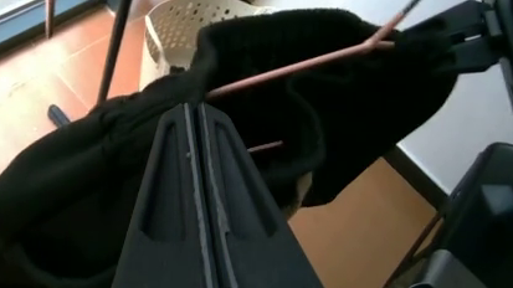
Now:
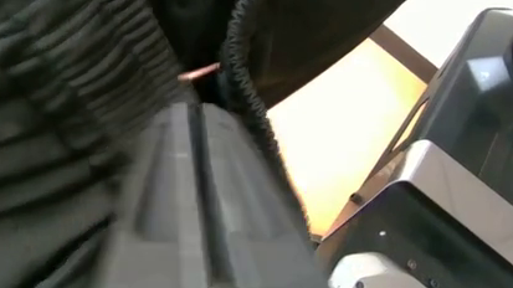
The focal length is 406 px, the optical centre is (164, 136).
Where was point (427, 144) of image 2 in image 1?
[447, 254]
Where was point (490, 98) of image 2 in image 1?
[501, 219]
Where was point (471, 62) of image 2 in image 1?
[484, 187]
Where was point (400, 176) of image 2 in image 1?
[422, 280]
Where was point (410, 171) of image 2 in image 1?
[431, 276]
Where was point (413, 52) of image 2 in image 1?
[416, 172]
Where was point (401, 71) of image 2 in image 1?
[405, 188]
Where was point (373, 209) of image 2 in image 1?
out of view
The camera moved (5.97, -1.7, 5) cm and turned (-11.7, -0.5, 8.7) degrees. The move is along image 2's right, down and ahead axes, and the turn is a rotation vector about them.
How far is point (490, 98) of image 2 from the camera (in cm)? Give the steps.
Match in image 1: (501, 219)
Lens distortion: too large to triangulate
Depth by eye ≈ 38.5 cm
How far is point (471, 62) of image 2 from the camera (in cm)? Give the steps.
Match in image 1: (484, 187)
Lens distortion: too large to triangulate
Depth by eye ≈ 39.9 cm
